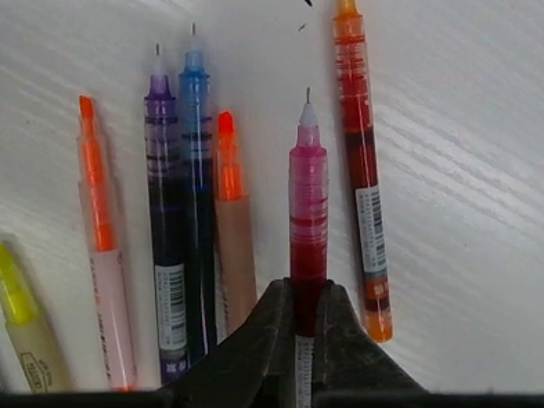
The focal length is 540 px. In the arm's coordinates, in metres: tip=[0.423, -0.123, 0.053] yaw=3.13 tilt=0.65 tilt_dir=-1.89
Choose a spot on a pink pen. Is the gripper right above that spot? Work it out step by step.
Pink pen: pixel (306, 199)
Where the gripper would land: (309, 293)
Error right in the picture ≈ 0.000 m
Error up in the picture ≈ 0.026 m
Picture right, in the arm's axes = (cos(yaw), sin(yaw)) = (cos(3.13), sin(3.13)) = (-1.000, 0.012)
Picture up, in the arm's axes = (-sin(yaw), cos(yaw)) = (-0.012, -1.000)
Move = error right × picture right + error up × picture up = 0.000 × (-1.000, 0.012) + 0.026 × (-0.012, -1.000) = (0.000, -0.026) m
Goal = tip + move = (0.423, -0.123) + (0.000, -0.026) = (0.423, -0.149) m
Distance to move = √(0.000² + (-0.026)²) = 0.026 m
Lined up (within 0.02 m)? 0.026 ≥ 0.02, so no
